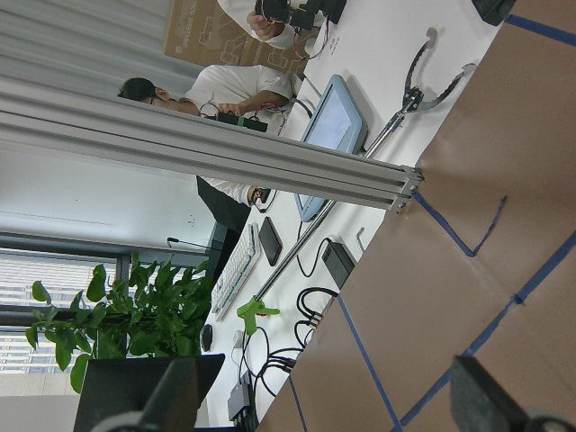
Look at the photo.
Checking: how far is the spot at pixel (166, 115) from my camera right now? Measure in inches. 17.5 in.
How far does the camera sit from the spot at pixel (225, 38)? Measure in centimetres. 276.0 cm.
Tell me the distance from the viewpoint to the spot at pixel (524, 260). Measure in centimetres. 43.7 cm.
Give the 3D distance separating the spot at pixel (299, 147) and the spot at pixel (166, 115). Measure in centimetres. 15.8 cm.
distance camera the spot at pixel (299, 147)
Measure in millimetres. 511 mm.
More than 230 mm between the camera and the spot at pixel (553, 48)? Yes.
